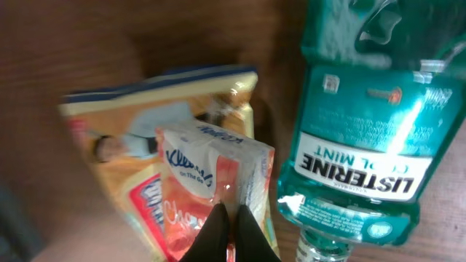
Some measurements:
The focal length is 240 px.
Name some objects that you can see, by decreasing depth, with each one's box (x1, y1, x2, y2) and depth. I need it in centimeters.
- yellow snack bag: [60, 65, 257, 261], 13.7 cm
- teal mouthwash bottle: [277, 0, 466, 262], 9.5 cm

